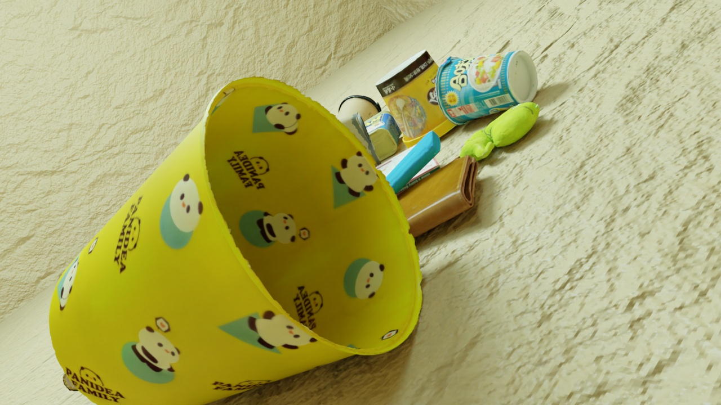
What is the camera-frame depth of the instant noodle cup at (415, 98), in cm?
80.0
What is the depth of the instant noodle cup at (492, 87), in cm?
70.7
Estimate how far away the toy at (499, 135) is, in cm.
60.7
